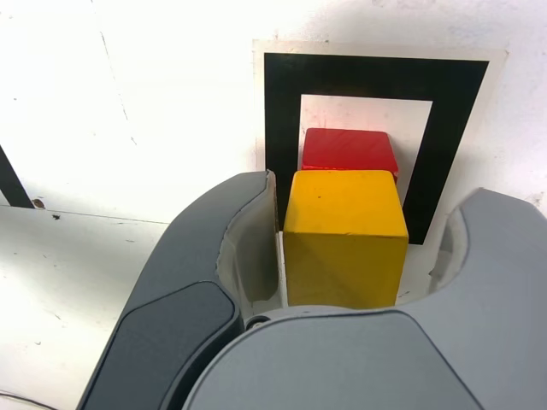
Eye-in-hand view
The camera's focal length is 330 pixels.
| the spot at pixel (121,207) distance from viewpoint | 22 centimeters |
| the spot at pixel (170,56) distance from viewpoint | 16 centimeters |
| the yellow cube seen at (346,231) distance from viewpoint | 11 centimeters |
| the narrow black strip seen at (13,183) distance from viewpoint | 23 centimeters |
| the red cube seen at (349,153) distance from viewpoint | 15 centimeters |
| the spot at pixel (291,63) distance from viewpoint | 15 centimeters |
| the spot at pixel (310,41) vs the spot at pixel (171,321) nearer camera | the spot at pixel (171,321) |
